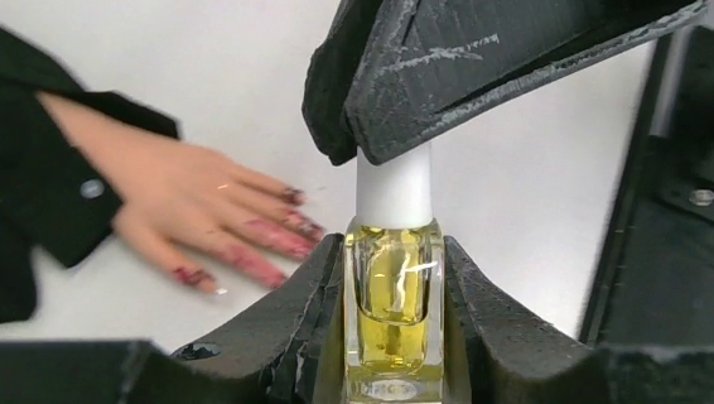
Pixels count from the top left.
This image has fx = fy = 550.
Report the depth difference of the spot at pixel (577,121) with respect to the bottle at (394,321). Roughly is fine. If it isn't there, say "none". 341mm
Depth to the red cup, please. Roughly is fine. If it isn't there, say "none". none
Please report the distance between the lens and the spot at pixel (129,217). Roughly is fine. 377mm
